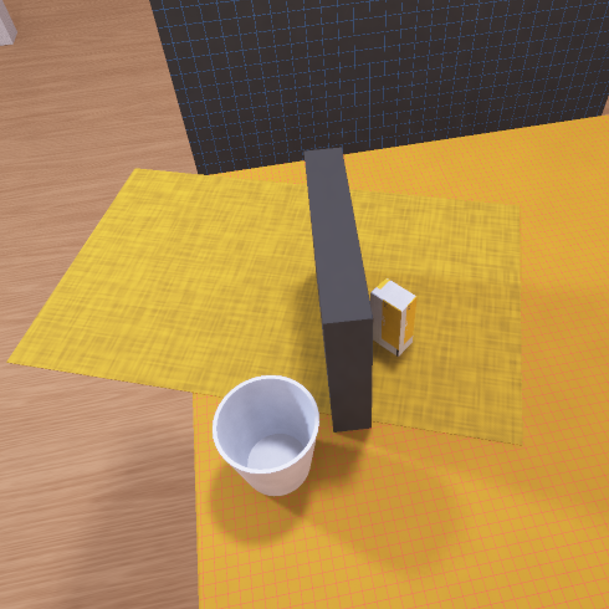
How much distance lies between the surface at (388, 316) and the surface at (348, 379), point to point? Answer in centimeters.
10.2 centimeters

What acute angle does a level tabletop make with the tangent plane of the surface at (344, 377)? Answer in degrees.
90 degrees

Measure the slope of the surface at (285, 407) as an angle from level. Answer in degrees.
81 degrees

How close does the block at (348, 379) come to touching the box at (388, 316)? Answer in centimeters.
1.3 centimeters

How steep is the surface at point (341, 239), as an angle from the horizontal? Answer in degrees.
0 degrees

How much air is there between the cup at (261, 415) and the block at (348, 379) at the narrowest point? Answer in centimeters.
1.5 centimeters

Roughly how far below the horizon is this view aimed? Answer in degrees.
51 degrees

